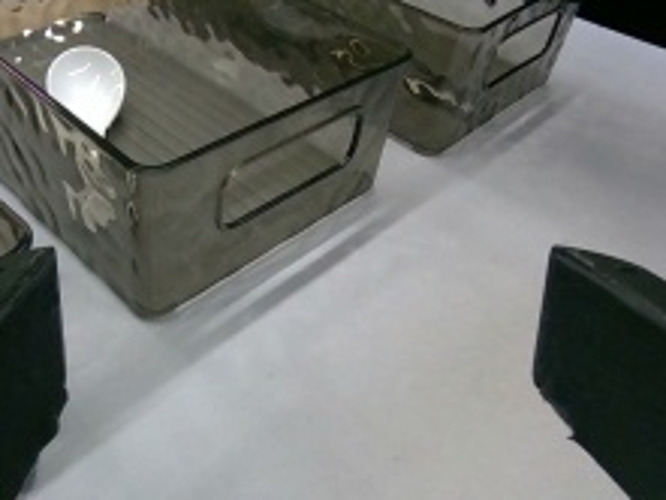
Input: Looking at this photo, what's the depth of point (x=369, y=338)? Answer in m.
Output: The camera is 0.273 m from point (x=369, y=338).
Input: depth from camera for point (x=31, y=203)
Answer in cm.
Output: Close to 28.4 cm.
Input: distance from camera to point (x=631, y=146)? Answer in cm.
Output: It's 42.2 cm away.
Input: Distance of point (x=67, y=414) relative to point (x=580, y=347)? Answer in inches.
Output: ~7.3 in
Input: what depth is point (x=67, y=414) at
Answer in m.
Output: Around 0.222 m.
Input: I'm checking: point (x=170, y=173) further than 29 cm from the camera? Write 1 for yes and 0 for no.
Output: 0
